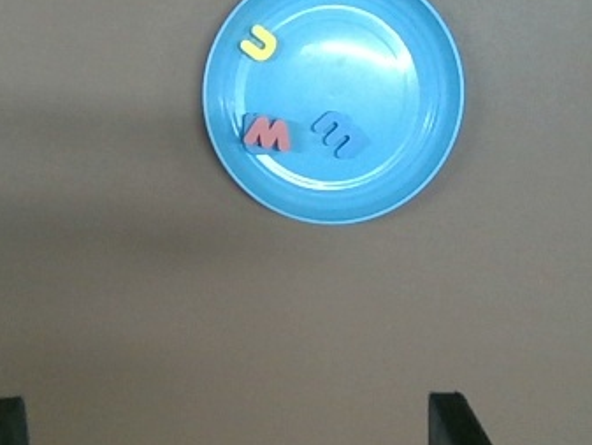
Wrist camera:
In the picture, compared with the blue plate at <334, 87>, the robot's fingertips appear lower.
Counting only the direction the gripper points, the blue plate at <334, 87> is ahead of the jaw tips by 14.8 inches.
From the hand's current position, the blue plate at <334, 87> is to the right.
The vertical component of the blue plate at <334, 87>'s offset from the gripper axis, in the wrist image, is 2.8 inches up.
